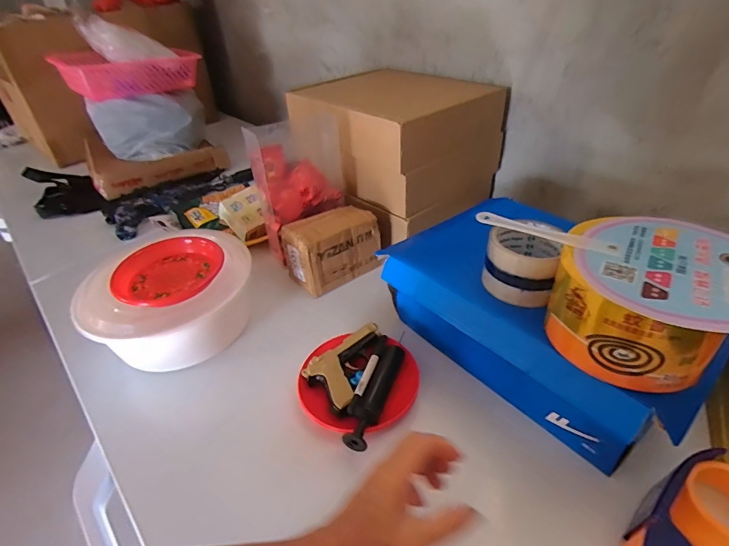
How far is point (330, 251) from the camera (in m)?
0.656
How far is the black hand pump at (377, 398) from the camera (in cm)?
49.1
